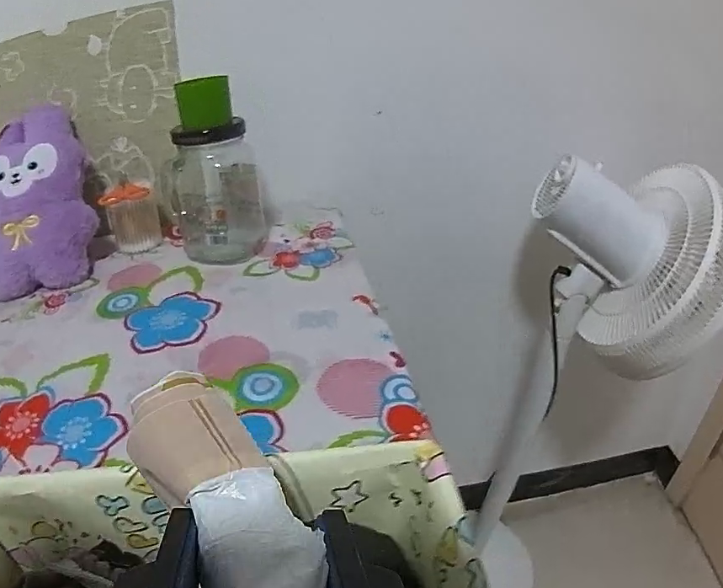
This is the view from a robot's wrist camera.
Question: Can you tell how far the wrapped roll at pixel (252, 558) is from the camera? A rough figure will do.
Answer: 4in

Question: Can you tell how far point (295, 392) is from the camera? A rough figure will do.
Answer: 14in

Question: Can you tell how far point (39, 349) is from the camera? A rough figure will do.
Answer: 15in

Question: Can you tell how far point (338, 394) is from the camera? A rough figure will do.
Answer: 14in

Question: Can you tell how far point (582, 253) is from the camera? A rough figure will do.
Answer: 23in

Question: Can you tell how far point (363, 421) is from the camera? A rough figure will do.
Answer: 13in

